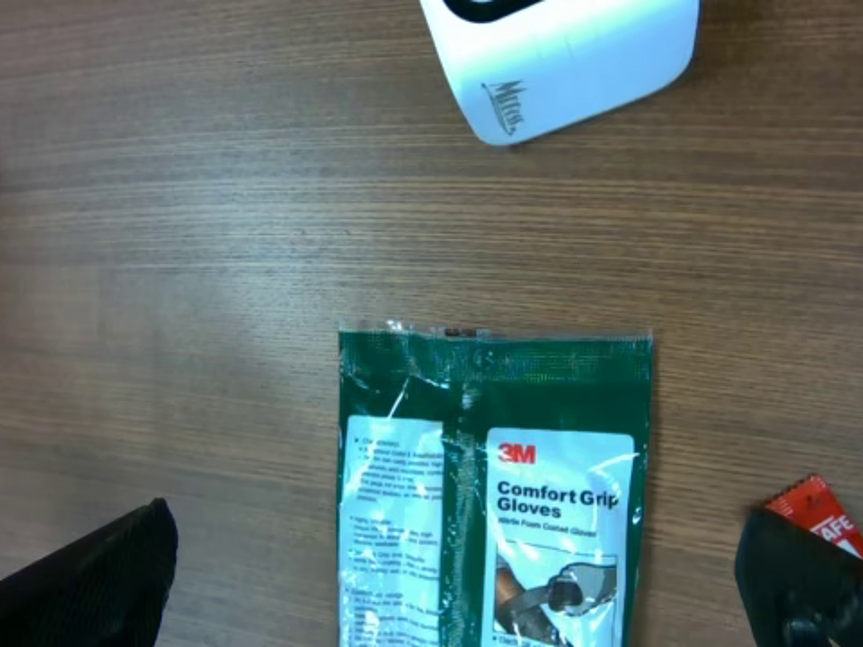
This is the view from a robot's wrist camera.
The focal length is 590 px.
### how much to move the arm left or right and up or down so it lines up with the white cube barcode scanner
3.0cm right and 7.0cm up to line up with the white cube barcode scanner.

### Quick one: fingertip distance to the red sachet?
That's about 19.2cm.

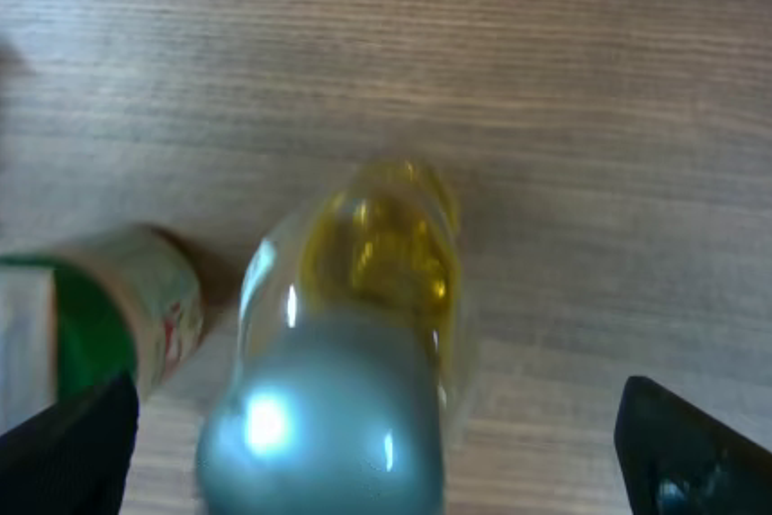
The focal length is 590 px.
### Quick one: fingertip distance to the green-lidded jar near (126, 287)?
That's about 12.3cm.

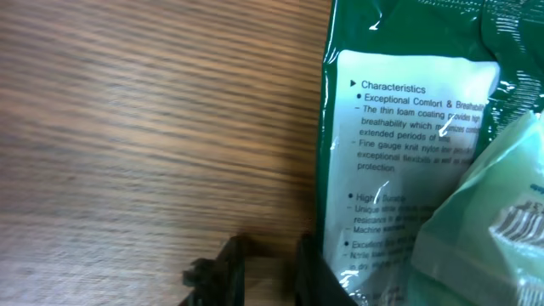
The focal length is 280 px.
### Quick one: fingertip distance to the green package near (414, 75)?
That's about 8.3cm.

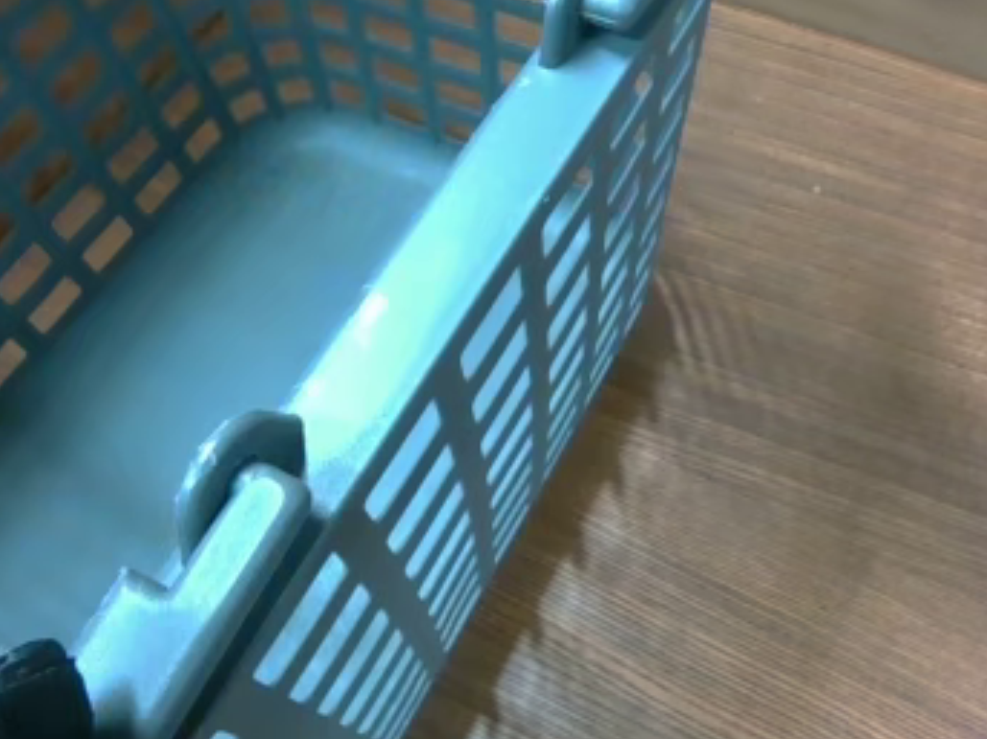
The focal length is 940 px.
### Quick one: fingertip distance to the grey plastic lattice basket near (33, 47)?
That's about 37.6cm.

